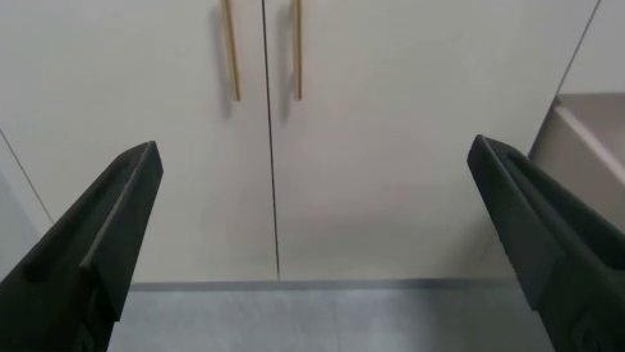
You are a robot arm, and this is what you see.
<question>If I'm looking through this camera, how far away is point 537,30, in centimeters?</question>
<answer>Roughly 52.4 centimeters.</answer>
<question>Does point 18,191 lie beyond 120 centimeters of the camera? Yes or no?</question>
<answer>no</answer>
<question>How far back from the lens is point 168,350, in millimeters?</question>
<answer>826 millimeters or so.</answer>
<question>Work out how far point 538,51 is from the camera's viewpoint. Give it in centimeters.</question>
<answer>Close to 54.5 centimeters.</answer>
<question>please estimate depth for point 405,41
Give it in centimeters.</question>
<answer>About 51.7 centimeters from the camera.</answer>
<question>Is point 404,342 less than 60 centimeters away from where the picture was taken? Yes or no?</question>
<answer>no</answer>
